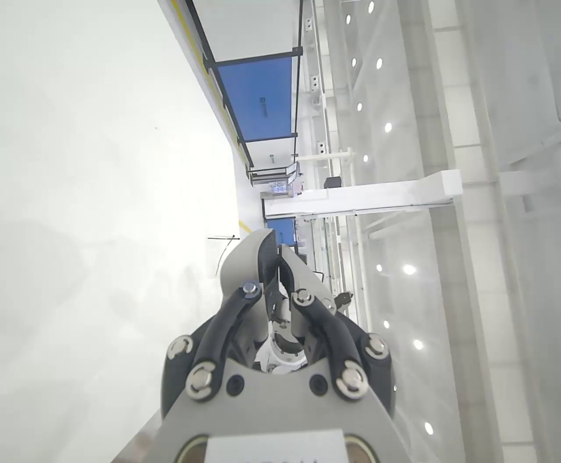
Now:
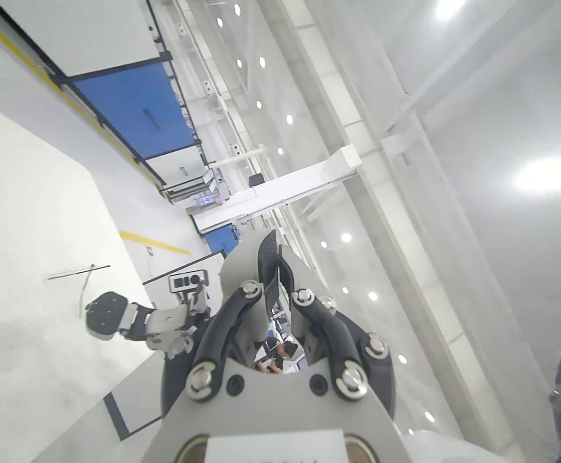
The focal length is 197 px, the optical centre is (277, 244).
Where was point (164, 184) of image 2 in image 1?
[251, 166]
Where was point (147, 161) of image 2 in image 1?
[246, 143]
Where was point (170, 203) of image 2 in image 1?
[250, 184]
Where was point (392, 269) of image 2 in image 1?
[458, 324]
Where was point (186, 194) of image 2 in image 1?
[266, 180]
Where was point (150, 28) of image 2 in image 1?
[293, 23]
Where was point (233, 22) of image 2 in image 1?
[362, 20]
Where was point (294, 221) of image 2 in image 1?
[357, 234]
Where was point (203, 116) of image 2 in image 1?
[300, 110]
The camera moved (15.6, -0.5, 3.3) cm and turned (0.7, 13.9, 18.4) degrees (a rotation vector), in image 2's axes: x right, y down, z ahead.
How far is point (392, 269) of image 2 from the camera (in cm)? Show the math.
Same point in image 1: (458, 324)
Lens distortion: small
With the camera's turn undone = (458, 324) rotated by (-0.7, -13.9, -18.4) degrees = (398, 269)
Disparity in x = 398 − 392 = 6 px, too small to triangulate
Depth ≈ 334.8 cm
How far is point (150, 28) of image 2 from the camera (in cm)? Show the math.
Same point in image 1: (293, 23)
Lens distortion: too large to triangulate
Depth ≈ 147.6 cm
